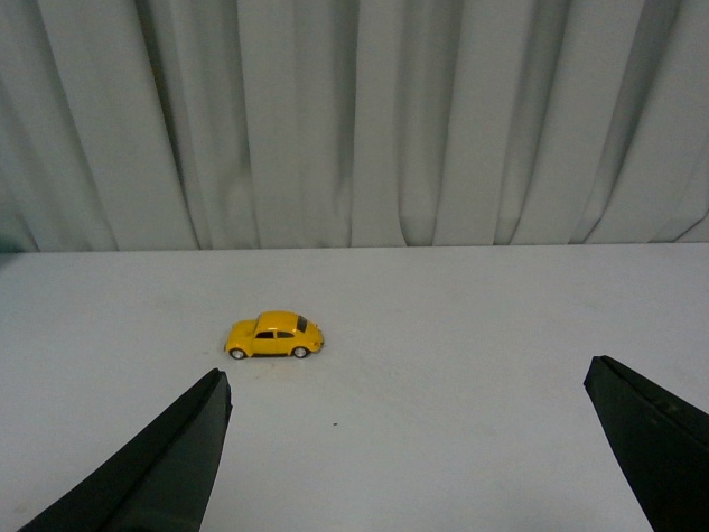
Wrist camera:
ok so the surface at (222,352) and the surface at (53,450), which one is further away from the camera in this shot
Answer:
It's the surface at (222,352).
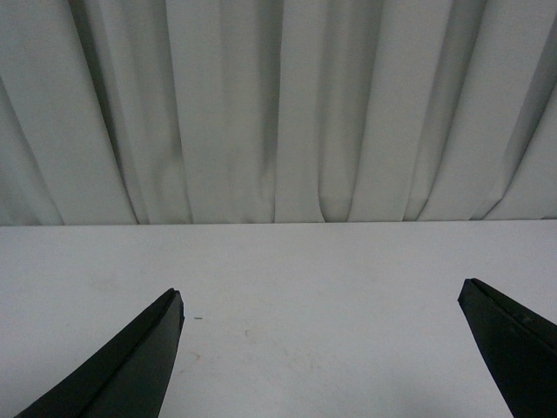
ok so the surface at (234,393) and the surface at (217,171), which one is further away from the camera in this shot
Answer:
It's the surface at (217,171).
